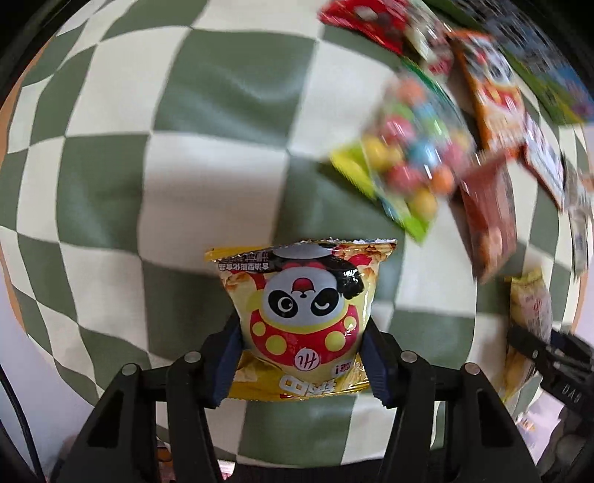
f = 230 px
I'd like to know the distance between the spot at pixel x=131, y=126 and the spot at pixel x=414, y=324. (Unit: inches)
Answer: 8.9
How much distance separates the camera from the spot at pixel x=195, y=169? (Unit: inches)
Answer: 4.3
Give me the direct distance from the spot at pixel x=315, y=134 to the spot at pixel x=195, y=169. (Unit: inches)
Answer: 2.7
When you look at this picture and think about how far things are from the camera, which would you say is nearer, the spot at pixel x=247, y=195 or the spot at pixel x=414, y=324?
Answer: spot at pixel x=247, y=195
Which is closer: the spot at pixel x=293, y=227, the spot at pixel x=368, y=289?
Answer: spot at pixel x=368, y=289
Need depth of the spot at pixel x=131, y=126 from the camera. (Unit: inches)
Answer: 3.7
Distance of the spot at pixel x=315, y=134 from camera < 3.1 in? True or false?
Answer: false
